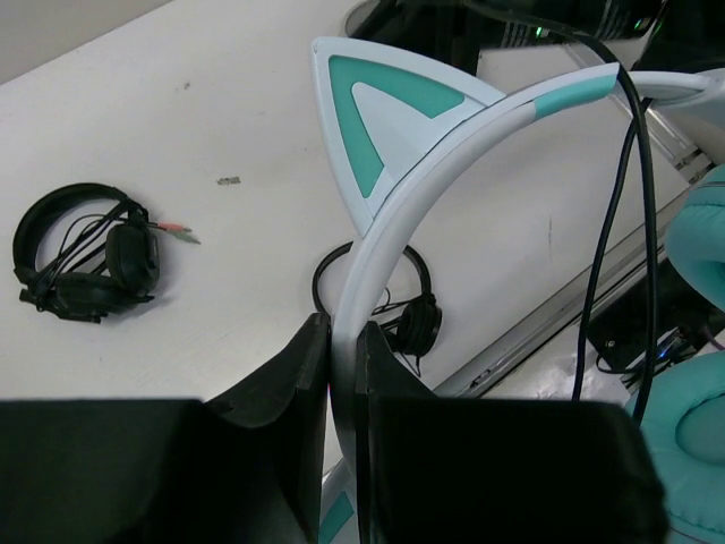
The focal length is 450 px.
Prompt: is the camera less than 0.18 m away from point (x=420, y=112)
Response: Yes.

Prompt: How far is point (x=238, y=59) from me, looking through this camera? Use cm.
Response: Maybe 65.9 cm.

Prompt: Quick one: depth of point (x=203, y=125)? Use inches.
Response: It's roughly 24.7 in from the lens.

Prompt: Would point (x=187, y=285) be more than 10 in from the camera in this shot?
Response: Yes.

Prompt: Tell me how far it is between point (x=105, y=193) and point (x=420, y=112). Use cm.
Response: Looks like 56.3 cm.

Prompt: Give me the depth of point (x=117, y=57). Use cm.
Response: About 64.8 cm from the camera.

